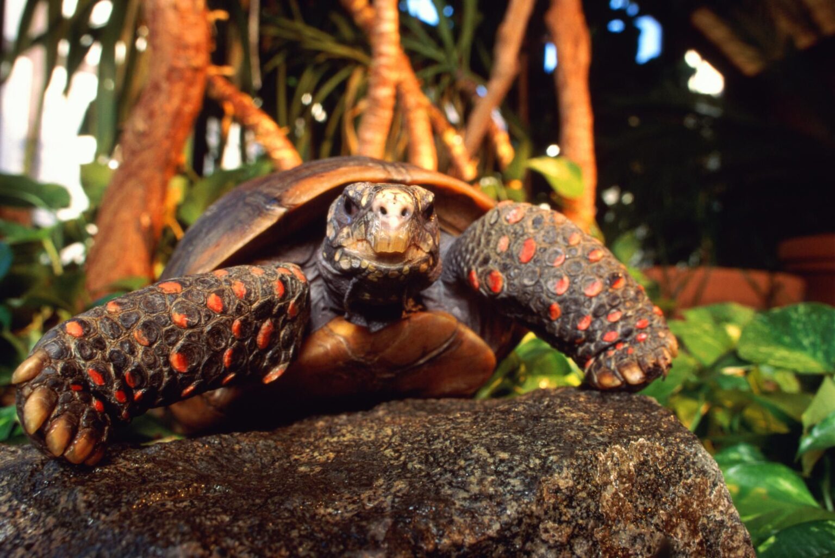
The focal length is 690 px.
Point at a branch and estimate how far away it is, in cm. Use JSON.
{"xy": [255, 122], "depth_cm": 74.4}
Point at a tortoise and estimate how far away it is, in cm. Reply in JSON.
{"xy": [338, 307], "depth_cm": 40.8}
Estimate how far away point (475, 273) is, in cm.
41.2
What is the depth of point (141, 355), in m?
0.310
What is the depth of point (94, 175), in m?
0.737
